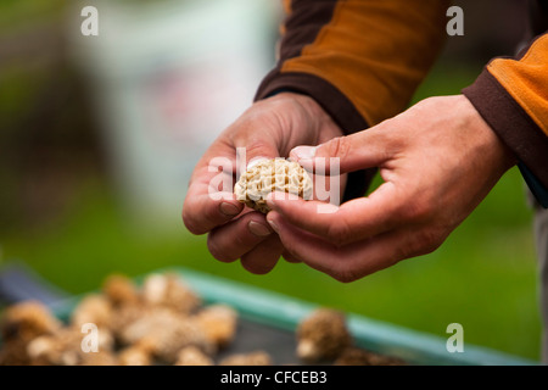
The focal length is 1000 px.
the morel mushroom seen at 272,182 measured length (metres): 0.045
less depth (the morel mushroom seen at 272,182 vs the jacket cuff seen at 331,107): morel mushroom
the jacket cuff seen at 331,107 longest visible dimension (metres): 0.099
